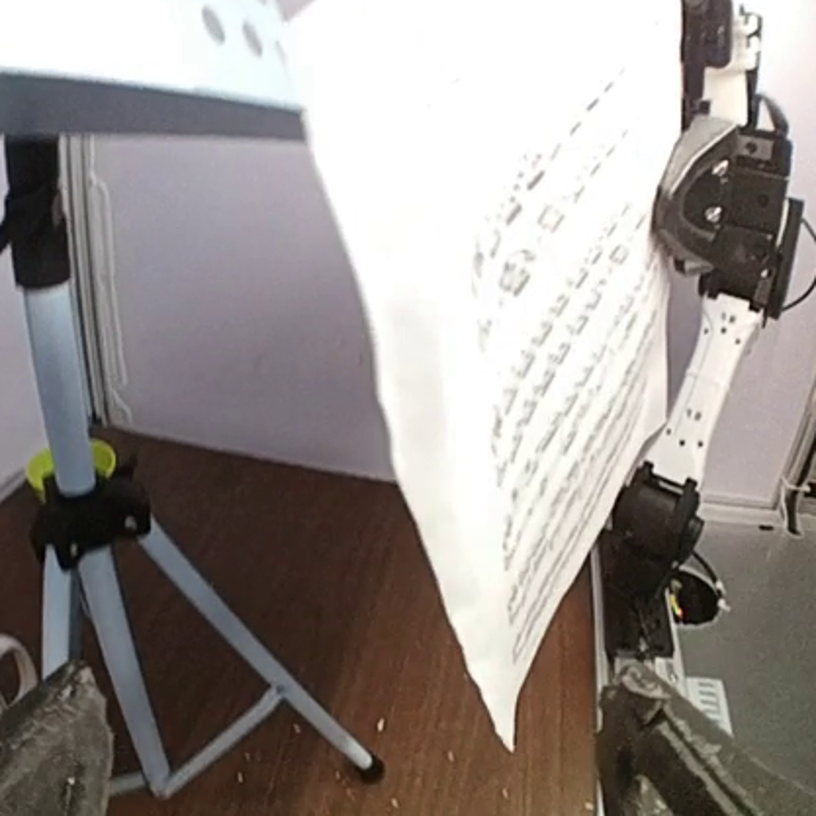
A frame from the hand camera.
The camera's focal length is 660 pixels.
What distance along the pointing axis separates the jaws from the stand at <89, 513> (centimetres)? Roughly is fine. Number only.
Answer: 16
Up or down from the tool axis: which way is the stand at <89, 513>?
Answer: down
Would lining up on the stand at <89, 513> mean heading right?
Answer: Nope.
